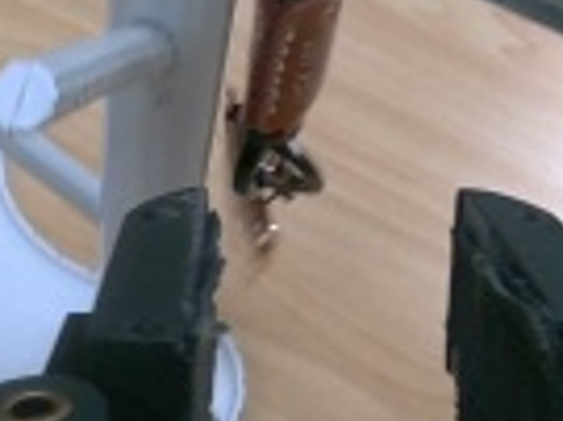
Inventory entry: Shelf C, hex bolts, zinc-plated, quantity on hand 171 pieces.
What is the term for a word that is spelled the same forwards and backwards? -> Such a word is called a palindrome.
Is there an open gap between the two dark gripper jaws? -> Yes, the two jaws are held apart with an open gap between them.
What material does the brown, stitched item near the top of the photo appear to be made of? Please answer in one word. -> Leather
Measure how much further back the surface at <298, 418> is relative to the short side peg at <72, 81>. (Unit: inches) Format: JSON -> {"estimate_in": 6.3}
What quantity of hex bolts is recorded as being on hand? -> The recorded quantity on hand is 171 pieces.
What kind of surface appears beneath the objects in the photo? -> A light brown wood-grain surface
